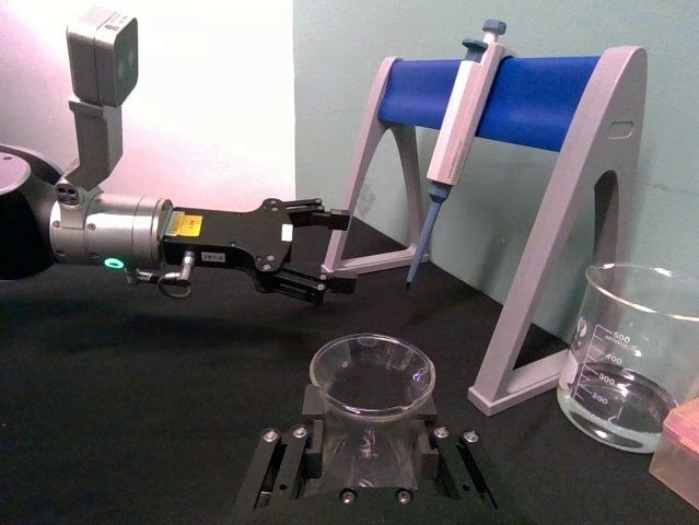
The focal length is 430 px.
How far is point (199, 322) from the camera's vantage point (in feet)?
1.473

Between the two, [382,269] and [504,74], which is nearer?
[504,74]

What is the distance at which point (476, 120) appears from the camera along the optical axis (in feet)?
1.208

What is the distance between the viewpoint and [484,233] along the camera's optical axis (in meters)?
0.540

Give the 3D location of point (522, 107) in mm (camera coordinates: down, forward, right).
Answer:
(-123, 341, 137)

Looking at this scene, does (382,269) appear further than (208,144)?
No

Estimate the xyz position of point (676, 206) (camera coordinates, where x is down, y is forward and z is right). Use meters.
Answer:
(-0.045, 0.345, 0.264)

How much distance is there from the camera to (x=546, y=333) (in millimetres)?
469

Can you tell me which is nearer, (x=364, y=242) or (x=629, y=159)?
(x=629, y=159)

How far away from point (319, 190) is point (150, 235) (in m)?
0.656

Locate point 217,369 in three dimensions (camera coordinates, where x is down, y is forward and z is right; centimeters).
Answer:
(9.4, 37.9, -11.7)

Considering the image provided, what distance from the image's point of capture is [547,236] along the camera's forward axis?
0.307 metres

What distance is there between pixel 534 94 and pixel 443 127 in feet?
0.247

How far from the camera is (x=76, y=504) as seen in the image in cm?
25.5

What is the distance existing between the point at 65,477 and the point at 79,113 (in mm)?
226

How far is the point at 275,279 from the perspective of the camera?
0.319 m

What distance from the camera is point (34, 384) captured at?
349mm

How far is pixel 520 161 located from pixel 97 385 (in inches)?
18.44

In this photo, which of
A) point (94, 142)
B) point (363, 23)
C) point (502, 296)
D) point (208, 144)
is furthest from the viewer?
point (208, 144)

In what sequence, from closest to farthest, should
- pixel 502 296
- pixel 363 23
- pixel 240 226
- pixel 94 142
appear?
pixel 94 142, pixel 240 226, pixel 502 296, pixel 363 23

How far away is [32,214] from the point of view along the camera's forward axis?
297mm

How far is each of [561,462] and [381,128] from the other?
1.272ft

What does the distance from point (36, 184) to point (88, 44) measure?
133mm
